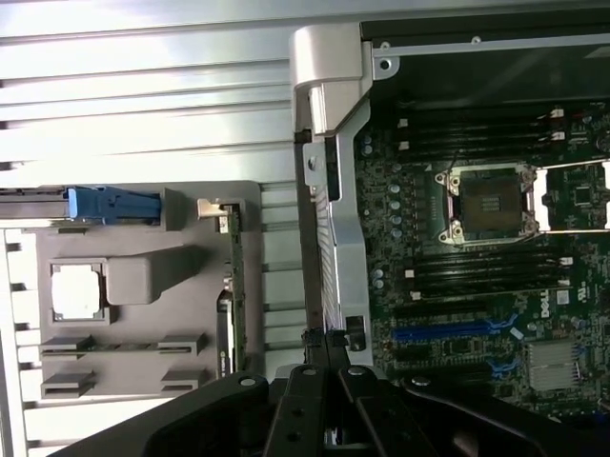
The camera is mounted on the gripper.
The range from the camera to the point at (556, 398) is 360 millimeters.
In this image, the depth of the point at (185, 333) is roughly 366 millimeters.
From the look of it, the point at (82, 247) is 361 millimeters from the camera.
The camera is separated from the point at (547, 385) by 356 millimeters.
